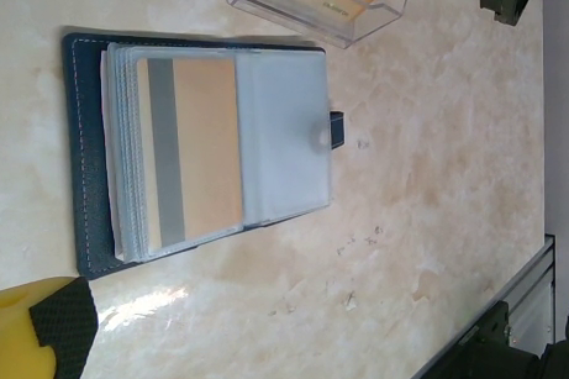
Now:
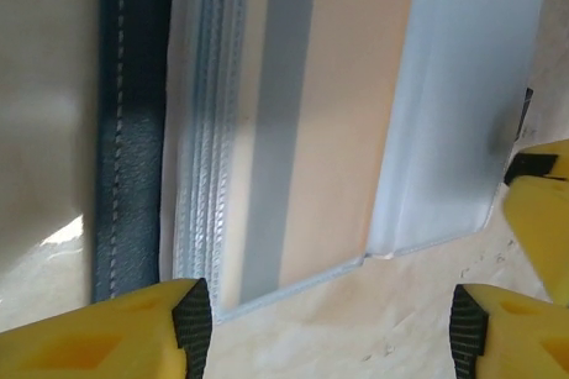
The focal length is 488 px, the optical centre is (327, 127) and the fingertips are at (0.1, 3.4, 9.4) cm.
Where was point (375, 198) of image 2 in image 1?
[241, 185]
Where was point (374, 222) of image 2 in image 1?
[246, 203]
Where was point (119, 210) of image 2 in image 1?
[86, 199]
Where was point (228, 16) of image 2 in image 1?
[129, 89]
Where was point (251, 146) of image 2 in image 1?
[152, 154]
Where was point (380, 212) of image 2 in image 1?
[247, 194]
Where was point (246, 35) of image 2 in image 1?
[139, 97]
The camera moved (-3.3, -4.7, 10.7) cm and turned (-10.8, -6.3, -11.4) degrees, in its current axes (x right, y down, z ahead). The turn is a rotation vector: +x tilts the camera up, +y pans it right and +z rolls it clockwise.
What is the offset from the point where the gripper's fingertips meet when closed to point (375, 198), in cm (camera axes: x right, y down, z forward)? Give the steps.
Same point in image 1: (241, 185)
Lens distortion: small
Without the rotation = (241, 185) rotated by (10.8, 6.3, 11.4) degrees = (295, 80)
Disparity in y = 80 − 198 = -118 px
Pixels from centre = 80 − 127 = -47 px
Depth = (focal length × move down − pixels from centre × move ahead) ÷ disparity = (488 × (-4.7) − (-47) × 10.7) ÷ (-118) = (-2293.6 − (-502.9)) ÷ (-118) = -1790.7 ÷ (-118) = 15.2 cm
Right of the camera = (x − centre x) × depth ÷ focal length = (375 − 327) × 15.2 ÷ 488 = 1.5 cm
Down from the camera = (y − centre y) × depth ÷ focal length = (198 − 127) × 15.2 ÷ 488 = 2.2 cm
Offset = (right, down, depth) − fingertips = (1.5, 2.2, 15.2) − (0.1, 3.4, 9.4) = (1.4, -1.2, 5.8) cm
Would the fingertips close on that exact spot? no
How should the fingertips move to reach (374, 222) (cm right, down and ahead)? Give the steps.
Same point in image 1: (246, 203)
Lens distortion: small
Without the rotation = (246, 203) rotated by (10.8, 6.3, 11.4) degrees = (297, 99)
Disparity in y = 99 − 222 = -123 px
Pixels from centre = 99 − 127 = -28 px
Depth = (focal length × move down − pixels from centre × move ahead) ÷ disparity = (488 × (-4.7) − (-28) × 10.7) ÷ (-123) = (-2293.6 − (-299.6)) ÷ (-123) = -1994 ÷ (-123) = 16.2 cm
Right of the camera = (x − centre x) × depth ÷ focal length = (374 − 327) × 16.2 ÷ 488 = 1.6 cm
Down from the camera = (y − centre y) × depth ÷ focal length = (222 − 127) × 16.2 ÷ 488 = 3.2 cm
Offset = (right, down, depth) − fingertips = (1.6, 3.2, 16.2) − (0.1, 3.4, 9.4) = (1.5, -0.2, 6.8) cm
Would the fingertips close on that exact spot? no
